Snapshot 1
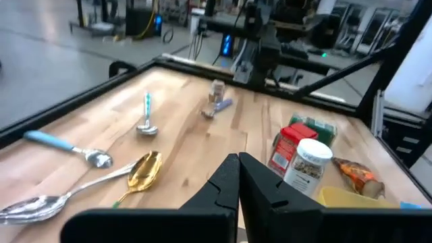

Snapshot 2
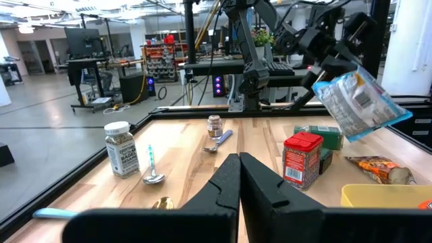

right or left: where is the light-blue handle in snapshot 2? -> Left.
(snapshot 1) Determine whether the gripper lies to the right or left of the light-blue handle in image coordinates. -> Right.
